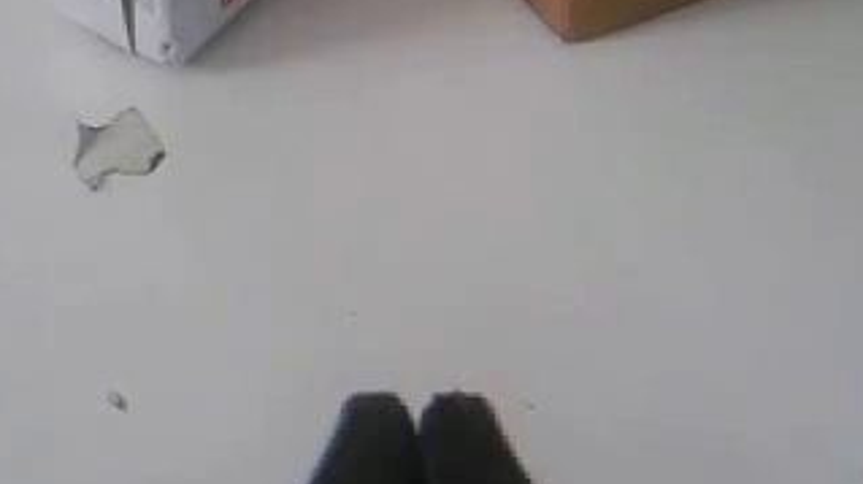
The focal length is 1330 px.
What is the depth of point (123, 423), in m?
0.26
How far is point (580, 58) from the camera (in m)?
0.34
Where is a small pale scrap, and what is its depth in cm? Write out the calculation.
Pixel: (120, 144)
Edge pixels: (76, 162), (155, 136)
Size in the image = √((155 − 76)² + (162 − 136)²) = 83 px
Physical size ≈ 1.9 cm
Distance = focal length × physical size / size in the image = 1330 × 1.9 / 83 = 30.4 cm
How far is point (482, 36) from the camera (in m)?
0.35
